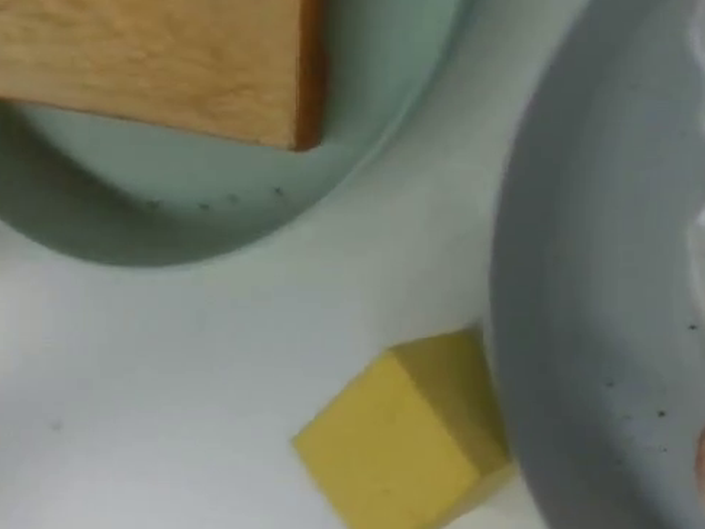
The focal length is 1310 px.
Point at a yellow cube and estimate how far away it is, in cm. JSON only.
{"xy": [402, 448], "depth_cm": 27.7}
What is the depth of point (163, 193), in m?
0.340
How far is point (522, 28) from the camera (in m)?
0.300
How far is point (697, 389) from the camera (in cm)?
28.3
